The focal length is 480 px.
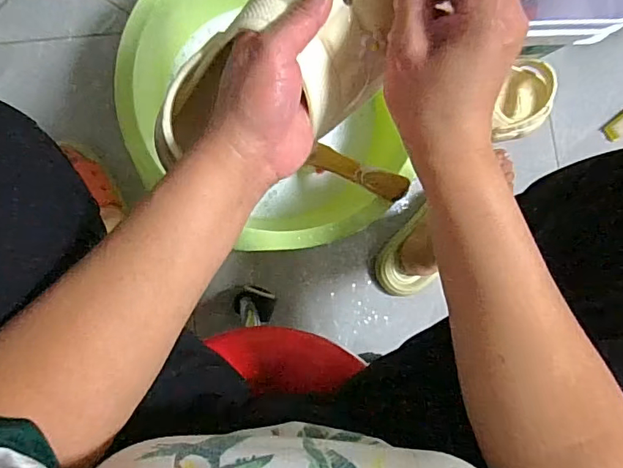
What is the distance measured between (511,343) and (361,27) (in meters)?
0.207

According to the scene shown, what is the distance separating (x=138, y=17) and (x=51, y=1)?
0.844ft

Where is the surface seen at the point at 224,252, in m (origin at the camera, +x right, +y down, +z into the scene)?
(-0.055, 0.011, 0.298)

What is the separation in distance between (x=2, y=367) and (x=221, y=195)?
0.144m

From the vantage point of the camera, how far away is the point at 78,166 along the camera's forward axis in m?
0.627

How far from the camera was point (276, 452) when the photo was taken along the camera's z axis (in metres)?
0.257

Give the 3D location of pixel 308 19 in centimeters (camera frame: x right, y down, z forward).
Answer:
(-0.2, -12.2, 26.7)

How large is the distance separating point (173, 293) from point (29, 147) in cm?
17.4

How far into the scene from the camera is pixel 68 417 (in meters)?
0.241

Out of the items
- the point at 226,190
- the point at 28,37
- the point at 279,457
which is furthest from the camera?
the point at 28,37

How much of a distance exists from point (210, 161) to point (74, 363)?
0.423 ft

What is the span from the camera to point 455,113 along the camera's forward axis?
0.262 m

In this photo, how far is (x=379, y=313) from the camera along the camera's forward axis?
0.750m

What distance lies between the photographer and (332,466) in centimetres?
25.2

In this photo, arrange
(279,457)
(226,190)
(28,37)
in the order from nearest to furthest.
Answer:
1. (279,457)
2. (226,190)
3. (28,37)

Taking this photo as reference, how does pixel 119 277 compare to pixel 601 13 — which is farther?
pixel 601 13

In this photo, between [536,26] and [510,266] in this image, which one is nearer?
[510,266]

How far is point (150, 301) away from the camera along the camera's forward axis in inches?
10.39

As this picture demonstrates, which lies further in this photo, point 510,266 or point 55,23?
point 55,23

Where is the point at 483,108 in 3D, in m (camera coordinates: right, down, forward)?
(0.092, -0.068, 0.266)

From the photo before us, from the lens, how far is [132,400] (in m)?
0.277

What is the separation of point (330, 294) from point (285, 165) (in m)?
0.462

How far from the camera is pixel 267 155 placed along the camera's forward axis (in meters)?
0.283
